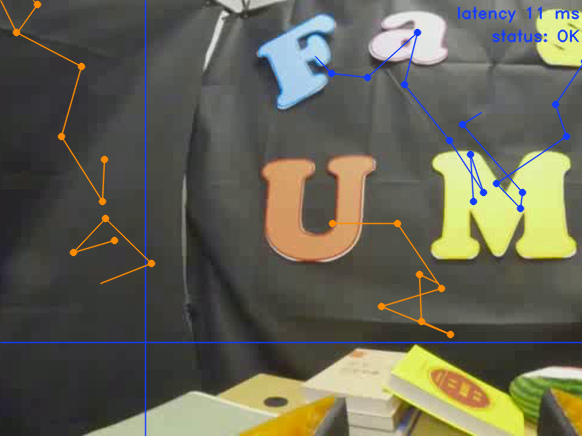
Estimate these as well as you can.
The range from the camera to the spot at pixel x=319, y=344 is 100.2 centimeters.
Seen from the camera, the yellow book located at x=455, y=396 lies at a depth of 54.3 centimeters.
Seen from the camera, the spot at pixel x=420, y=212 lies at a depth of 92.1 centimeters.
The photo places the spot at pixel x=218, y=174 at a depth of 120.9 centimeters.
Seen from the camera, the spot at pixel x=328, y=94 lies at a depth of 111.7 centimeters.
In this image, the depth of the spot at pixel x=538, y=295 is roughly 74.5 centimeters.
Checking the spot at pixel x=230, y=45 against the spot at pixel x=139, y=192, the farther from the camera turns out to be the spot at pixel x=230, y=45.
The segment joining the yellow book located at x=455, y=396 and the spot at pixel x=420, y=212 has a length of 52.7 centimeters.
